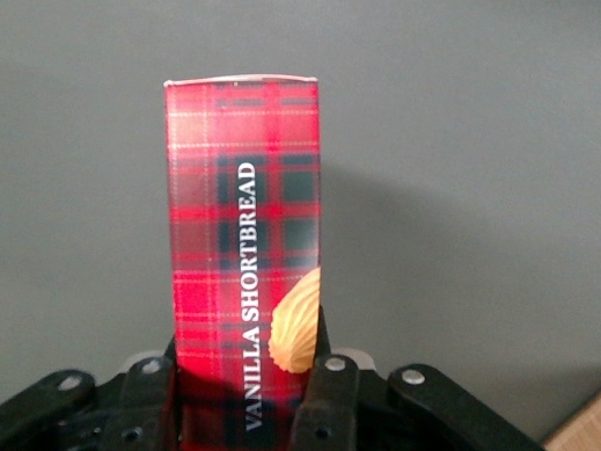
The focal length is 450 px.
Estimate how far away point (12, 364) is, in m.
0.588
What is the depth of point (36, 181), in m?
0.520
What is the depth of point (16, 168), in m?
0.517
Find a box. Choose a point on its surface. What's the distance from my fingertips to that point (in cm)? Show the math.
Where the fingertips would meet: pixel (250, 322), depth ≈ 16.3 cm
Box: pixel (242, 132), depth ≈ 11.8 cm
Forward = object depth − fingertip depth = 11.8 − 16.3 = -4.5 cm
Right of the fingertips ≈ 0.1 cm
Down from the fingertips ≈ -6.4 cm
Total distance = √(forward² + right² + down²) = √((-4.5)² + 0.1² + (-6.4)²) = 7.8 cm
